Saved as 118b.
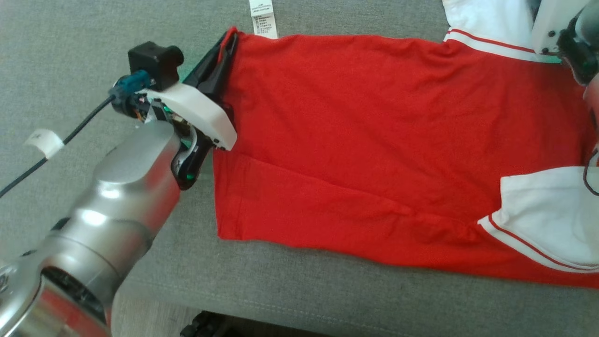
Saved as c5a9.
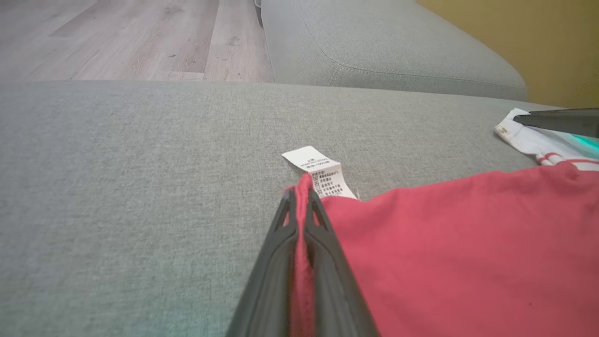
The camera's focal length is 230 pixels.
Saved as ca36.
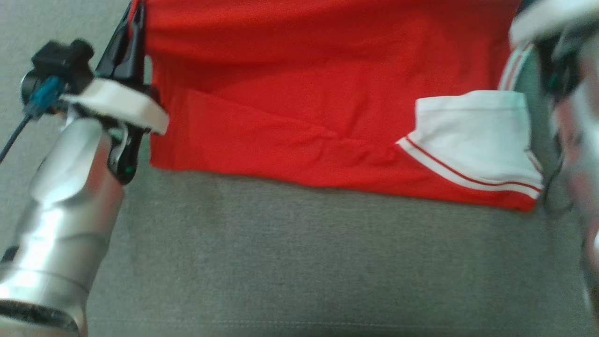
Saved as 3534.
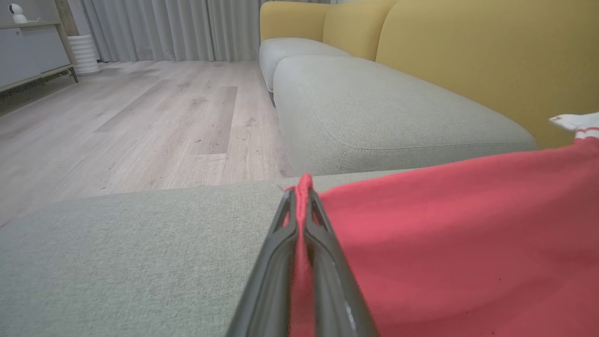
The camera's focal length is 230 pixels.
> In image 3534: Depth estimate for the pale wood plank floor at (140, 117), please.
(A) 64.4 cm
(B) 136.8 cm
B
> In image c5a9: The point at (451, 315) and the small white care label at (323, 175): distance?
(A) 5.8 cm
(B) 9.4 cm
B
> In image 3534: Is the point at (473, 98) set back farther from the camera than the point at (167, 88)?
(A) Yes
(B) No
B
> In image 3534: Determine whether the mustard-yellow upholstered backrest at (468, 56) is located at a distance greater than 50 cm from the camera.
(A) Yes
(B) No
A
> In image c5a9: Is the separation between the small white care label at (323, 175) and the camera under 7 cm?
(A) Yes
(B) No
B
